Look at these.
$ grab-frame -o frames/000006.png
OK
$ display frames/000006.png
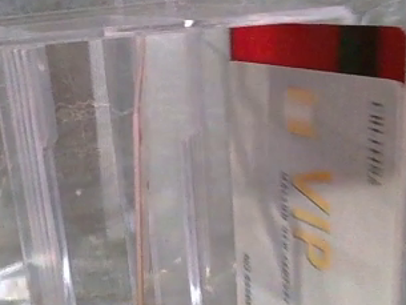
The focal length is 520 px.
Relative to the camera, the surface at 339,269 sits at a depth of 4.9 inches.
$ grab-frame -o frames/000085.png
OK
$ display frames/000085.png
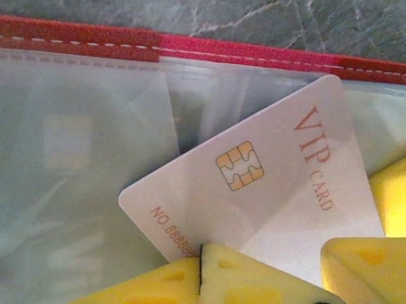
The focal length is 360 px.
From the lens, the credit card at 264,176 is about 3.4 inches away.
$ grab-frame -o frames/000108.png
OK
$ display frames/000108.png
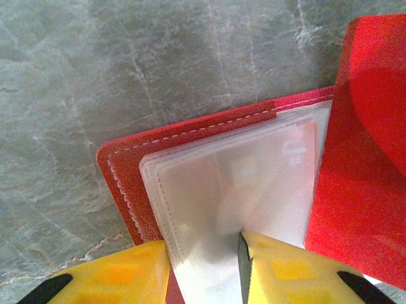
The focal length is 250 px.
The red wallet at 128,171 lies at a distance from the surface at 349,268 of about 2.6 inches.
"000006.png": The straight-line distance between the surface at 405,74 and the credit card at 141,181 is 3.8 inches.
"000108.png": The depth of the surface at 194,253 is 3.5 inches.
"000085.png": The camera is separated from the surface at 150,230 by 3.3 inches.
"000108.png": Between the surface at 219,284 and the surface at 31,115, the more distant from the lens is the surface at 219,284.
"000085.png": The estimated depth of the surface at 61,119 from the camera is 2.7 inches.
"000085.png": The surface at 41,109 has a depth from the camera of 2.7 inches.
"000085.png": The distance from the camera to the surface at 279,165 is 3.3 inches.
